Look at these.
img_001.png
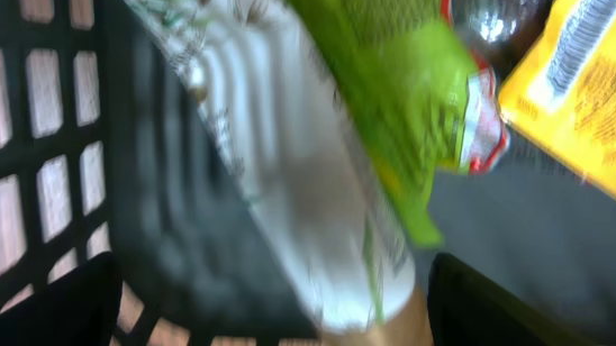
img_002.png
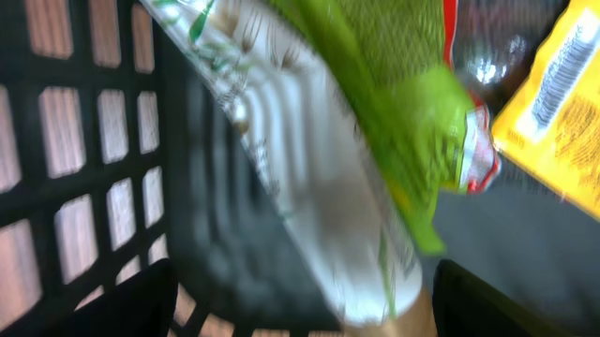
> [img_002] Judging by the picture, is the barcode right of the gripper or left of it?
right
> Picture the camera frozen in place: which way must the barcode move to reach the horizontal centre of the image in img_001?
left
